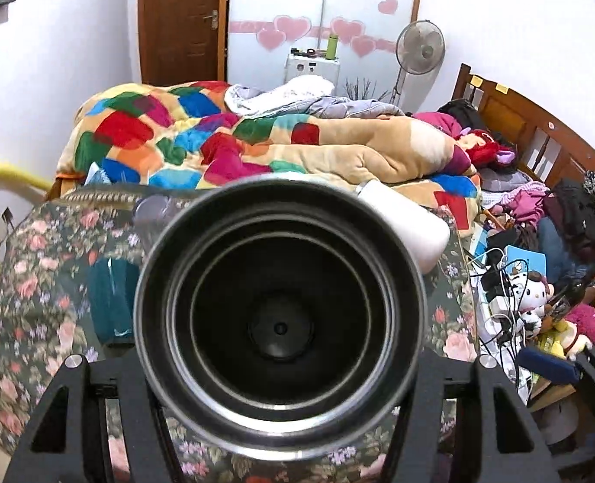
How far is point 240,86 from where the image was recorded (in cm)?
91.1

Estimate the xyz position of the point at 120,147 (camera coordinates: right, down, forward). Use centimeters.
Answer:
(-43.8, -23.1, 52.6)

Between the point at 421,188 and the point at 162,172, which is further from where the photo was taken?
the point at 421,188

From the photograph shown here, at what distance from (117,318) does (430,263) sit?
13.94 inches

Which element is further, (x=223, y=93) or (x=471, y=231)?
(x=223, y=93)

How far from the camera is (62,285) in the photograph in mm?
281

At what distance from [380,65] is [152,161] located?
202.8 centimetres

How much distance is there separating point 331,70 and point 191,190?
59.32 inches

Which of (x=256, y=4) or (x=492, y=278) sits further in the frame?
(x=256, y=4)

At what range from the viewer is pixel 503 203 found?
0.86 metres

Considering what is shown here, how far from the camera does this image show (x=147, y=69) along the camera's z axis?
1.93m

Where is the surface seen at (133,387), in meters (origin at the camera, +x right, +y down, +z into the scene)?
(-0.048, 0.045, 0.060)

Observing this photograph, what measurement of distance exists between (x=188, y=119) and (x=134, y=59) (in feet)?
6.92

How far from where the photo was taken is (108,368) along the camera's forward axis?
0.07 meters

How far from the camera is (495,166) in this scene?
867 mm

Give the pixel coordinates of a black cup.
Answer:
(280, 321)

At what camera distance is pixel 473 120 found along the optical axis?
1.00m

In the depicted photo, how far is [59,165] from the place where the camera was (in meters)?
0.55
